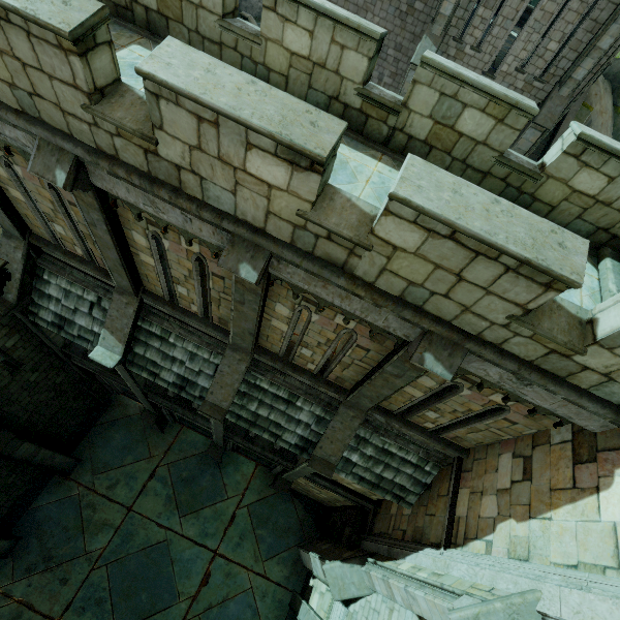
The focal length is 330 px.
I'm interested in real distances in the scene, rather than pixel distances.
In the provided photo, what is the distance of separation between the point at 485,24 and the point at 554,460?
1874 centimetres

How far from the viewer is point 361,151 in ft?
21.1

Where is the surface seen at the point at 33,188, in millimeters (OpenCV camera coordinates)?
(-5608, -2456, 6831)

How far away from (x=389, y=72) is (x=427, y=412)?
21.7 metres

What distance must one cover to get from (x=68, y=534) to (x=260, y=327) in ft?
46.3

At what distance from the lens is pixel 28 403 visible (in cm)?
1193

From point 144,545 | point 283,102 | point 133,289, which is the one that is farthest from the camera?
point 144,545

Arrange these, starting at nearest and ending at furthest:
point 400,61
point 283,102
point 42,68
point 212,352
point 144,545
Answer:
1. point 283,102
2. point 42,68
3. point 212,352
4. point 144,545
5. point 400,61

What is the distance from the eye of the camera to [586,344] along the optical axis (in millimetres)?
4032

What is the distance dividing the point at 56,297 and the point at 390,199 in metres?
9.95

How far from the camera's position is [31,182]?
263 inches

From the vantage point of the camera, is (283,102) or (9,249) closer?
(283,102)

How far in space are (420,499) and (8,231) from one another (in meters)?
13.2

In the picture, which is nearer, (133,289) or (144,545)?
(133,289)

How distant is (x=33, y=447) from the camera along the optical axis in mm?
12008

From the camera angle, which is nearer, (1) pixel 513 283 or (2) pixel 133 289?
(1) pixel 513 283

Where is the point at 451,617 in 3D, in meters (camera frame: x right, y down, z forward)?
(2.22, 4.83, 5.05)

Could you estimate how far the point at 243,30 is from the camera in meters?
6.09

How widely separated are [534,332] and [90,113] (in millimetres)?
6266

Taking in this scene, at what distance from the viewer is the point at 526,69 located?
52.3 ft

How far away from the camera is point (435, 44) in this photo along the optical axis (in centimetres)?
1604

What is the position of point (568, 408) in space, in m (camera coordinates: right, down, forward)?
(3.98, 1.52, 5.01)

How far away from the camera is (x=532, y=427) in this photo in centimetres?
625
